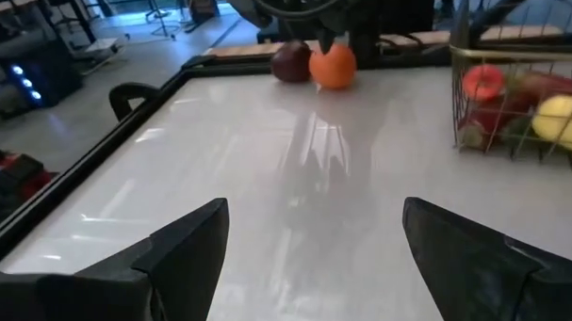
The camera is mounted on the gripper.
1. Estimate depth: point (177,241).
Looks like 7 centimeters.
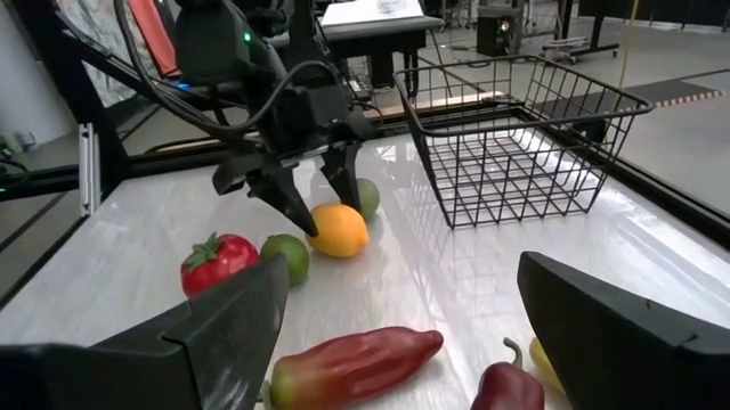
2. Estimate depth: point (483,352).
Looks like 28 centimeters.
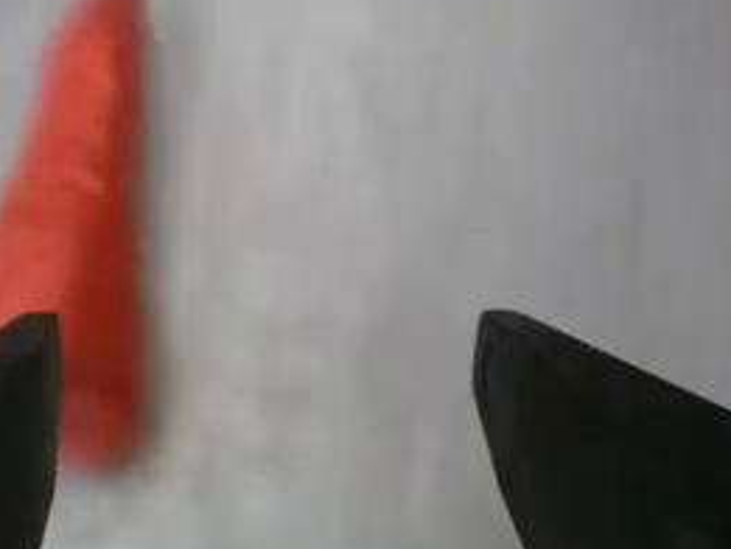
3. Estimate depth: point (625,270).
Looks like 22 centimeters.
